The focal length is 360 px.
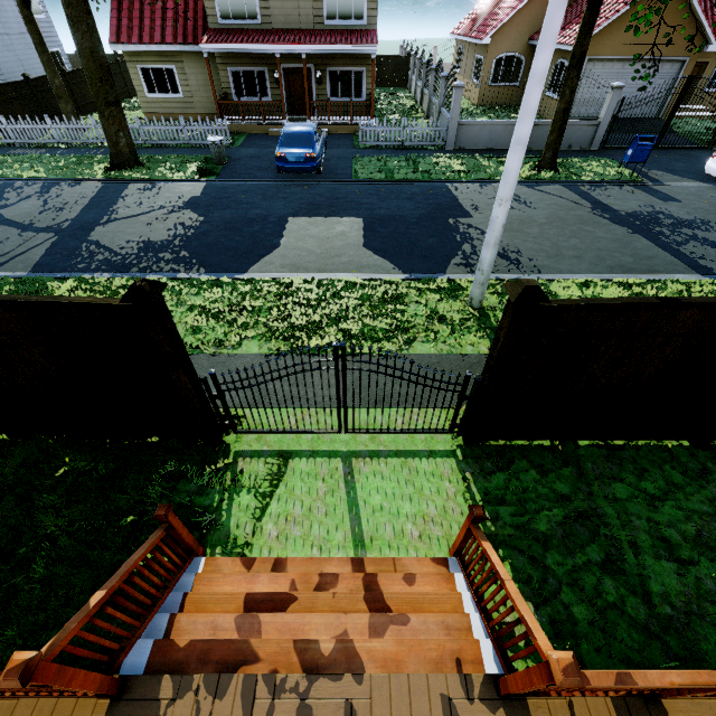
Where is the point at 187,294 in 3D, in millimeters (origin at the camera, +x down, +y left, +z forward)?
(-1436, 3876, 8133)

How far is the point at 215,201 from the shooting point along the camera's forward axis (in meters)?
12.2

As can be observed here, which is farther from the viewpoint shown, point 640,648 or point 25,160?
point 25,160

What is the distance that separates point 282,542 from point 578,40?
1710 centimetres

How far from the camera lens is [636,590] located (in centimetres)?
379

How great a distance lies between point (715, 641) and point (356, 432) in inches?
166

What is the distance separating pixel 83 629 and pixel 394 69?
123 ft

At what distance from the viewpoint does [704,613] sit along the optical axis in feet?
11.8

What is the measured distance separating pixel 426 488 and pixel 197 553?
2777 mm

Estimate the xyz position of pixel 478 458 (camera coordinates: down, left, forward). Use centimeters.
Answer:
(140, -168, 501)

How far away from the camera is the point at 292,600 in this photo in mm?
3357

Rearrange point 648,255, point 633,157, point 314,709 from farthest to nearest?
point 633,157
point 648,255
point 314,709

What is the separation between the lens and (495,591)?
2.80 meters

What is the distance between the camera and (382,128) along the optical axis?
16.3m

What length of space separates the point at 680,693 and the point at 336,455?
12.1 ft

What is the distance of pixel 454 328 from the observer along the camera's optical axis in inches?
281

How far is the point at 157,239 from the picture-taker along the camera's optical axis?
33.3 ft

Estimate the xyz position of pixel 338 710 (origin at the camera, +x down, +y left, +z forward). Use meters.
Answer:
(2.54, 0.14, 2.58)

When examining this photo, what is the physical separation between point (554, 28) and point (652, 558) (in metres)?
6.60

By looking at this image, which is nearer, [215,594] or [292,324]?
[215,594]

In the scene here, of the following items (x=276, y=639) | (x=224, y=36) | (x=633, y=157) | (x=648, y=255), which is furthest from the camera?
(x=224, y=36)

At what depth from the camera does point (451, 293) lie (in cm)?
817

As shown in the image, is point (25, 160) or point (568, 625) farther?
point (25, 160)
